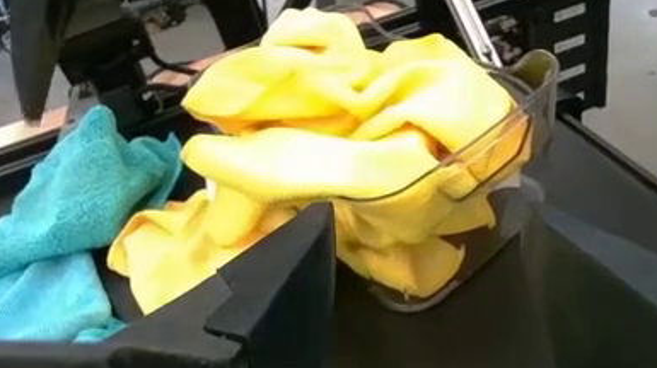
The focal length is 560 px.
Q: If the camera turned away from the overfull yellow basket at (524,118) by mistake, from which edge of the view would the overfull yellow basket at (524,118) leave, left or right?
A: right
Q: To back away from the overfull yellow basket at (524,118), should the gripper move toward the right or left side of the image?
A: left
